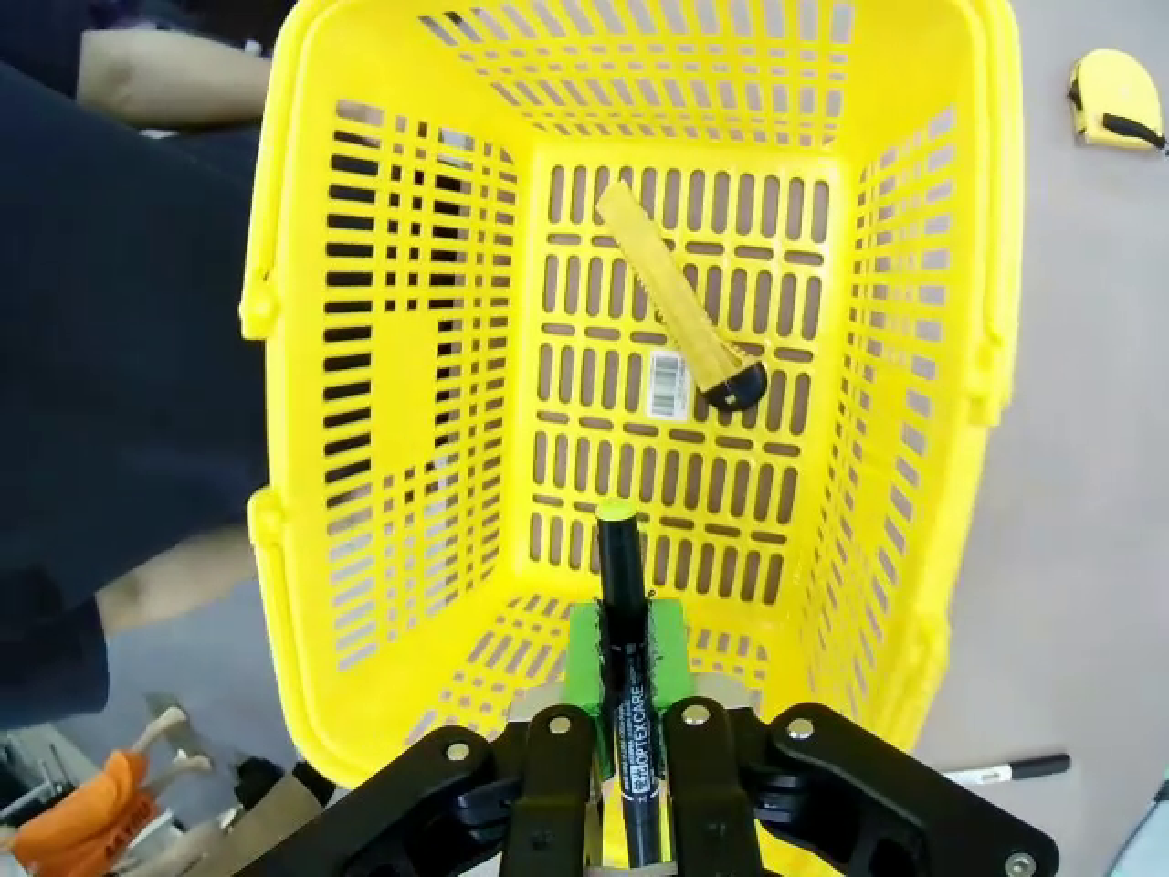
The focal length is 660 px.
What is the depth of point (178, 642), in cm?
201.2
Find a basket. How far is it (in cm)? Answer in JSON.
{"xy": [996, 274], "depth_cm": 15.2}
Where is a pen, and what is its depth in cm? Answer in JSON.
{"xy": [620, 572], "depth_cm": 13.9}
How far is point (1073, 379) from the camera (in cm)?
30.5
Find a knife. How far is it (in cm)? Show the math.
Location: (680, 302)
Endpoints: (599, 205), (749, 405)
Size in the image = sqrt((749 - 599)^2 + (405 - 205)^2) = 250 px
Physical size ≈ 14.0 cm
Distance = focal length * physical size / size in the image = 660 * 14.0 / 250 = 37.0 cm
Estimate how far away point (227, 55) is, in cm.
40.0
